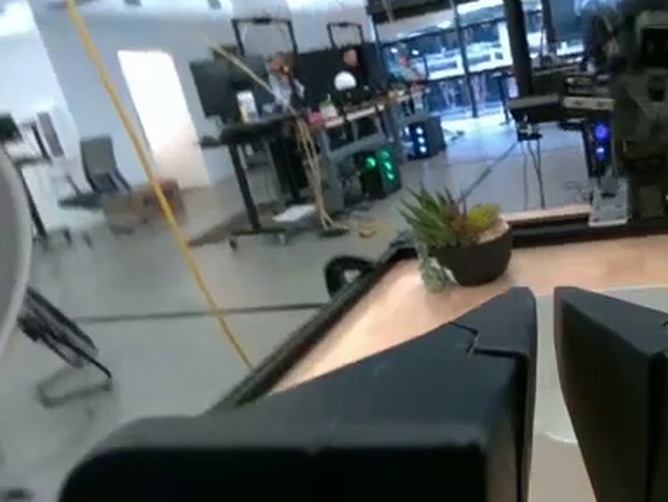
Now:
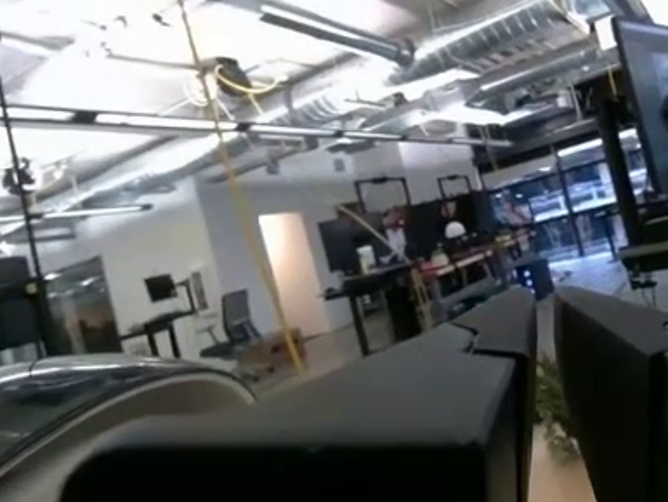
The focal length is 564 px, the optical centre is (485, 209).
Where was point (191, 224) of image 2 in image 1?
[31, 58]
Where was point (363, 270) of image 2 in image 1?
[243, 118]
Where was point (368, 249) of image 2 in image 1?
[249, 95]
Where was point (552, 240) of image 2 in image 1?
[447, 100]
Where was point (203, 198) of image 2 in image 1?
[44, 27]
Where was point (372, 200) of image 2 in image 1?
[252, 43]
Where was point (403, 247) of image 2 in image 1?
[288, 96]
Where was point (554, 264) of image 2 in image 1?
[447, 124]
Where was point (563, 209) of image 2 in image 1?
[459, 68]
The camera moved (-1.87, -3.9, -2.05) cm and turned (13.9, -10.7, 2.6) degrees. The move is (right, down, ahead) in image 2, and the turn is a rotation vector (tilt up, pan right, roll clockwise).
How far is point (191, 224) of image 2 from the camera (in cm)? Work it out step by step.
In image 1: (31, 58)
Lens distortion: small
Without the rotation = (31, 58) rotated by (-13.9, 10.7, -2.6) degrees = (190, 223)
Parallax in x = 190 - 191 = -1 px, too small to triangulate
Depth ~ 549.0 cm
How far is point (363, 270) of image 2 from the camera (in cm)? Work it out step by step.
In image 1: (243, 118)
Lens distortion: small
Without the rotation = (243, 118) rotated by (-13.9, 10.7, -2.6) degrees = (361, 265)
Parallax in y = 265 - 270 = -5 px, too small to triangulate
Depth ~ 461.9 cm
